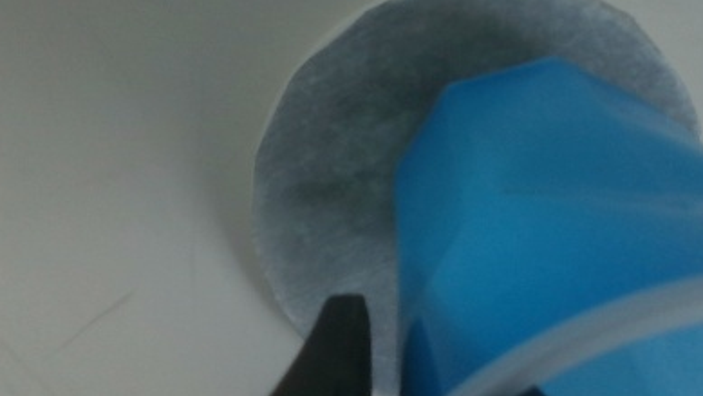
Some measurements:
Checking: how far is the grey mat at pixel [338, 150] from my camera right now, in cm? About 15.7 cm.
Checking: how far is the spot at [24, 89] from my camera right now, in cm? About 15.2 cm.
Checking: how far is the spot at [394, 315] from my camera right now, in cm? About 16.8 cm.
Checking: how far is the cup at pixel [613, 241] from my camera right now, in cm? About 15.1 cm.
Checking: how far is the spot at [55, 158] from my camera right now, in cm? About 15.7 cm.
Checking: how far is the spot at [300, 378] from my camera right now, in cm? About 9.4 cm.
